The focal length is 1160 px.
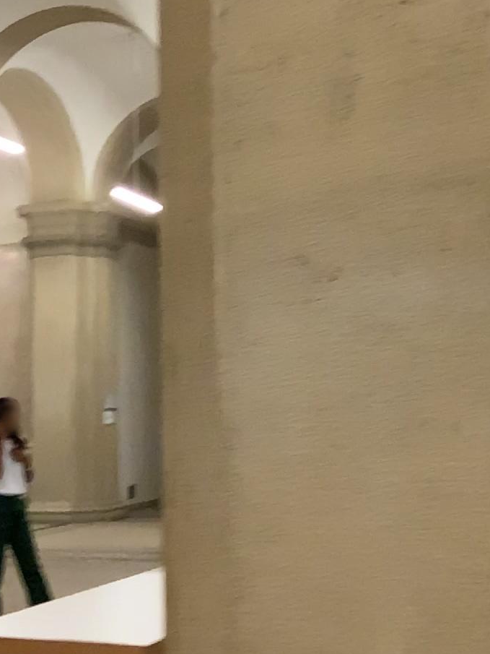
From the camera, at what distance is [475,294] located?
165 cm

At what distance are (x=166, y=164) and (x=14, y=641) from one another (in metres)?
2.53

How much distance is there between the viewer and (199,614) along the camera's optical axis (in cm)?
186

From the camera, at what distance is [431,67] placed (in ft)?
5.56

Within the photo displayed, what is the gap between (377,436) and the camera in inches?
66.5

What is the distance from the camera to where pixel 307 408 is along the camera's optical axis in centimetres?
173

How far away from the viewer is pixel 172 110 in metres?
2.03

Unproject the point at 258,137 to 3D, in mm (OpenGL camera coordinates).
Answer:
(21, 293, -1777)

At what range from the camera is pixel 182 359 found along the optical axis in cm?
197

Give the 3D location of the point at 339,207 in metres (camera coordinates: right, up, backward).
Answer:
(0.14, 0.18, -1.73)

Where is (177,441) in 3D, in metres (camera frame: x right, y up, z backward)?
(-0.12, -0.19, -1.99)

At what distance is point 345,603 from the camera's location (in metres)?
1.69

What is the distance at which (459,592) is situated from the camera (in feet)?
5.37
